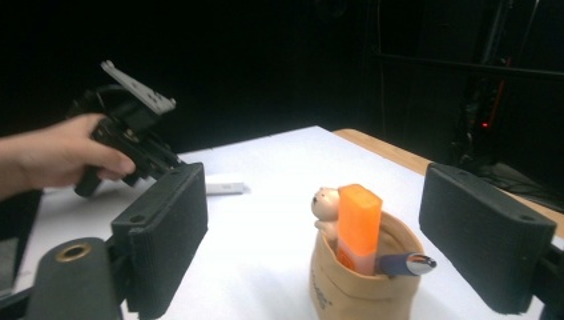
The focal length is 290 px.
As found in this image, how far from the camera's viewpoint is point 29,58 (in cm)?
76.4

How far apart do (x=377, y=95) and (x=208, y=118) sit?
924 millimetres

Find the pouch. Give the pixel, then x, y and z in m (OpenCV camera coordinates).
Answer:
(362, 283), at (0.048, 0.074, 0.173)

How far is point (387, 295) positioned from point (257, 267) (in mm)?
138

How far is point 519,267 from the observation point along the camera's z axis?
6.9 cm

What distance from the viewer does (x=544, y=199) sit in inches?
61.70

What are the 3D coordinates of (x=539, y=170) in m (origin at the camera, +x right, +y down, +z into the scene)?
(1.407, 0.055, 1.573)

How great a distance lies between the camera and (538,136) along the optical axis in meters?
1.563

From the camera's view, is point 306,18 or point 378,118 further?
point 378,118

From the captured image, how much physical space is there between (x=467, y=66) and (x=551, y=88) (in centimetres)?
79.6

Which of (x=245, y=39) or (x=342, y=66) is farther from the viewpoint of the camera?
(x=342, y=66)

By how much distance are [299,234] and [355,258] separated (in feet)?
0.509

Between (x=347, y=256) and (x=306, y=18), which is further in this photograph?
(x=306, y=18)

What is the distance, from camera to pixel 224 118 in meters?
1.138

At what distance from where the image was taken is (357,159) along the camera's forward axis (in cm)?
50.7

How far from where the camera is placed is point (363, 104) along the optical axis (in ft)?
5.049

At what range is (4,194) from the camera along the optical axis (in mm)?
321

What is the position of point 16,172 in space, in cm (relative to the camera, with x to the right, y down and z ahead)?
(-28.7, 1.4, 31.0)
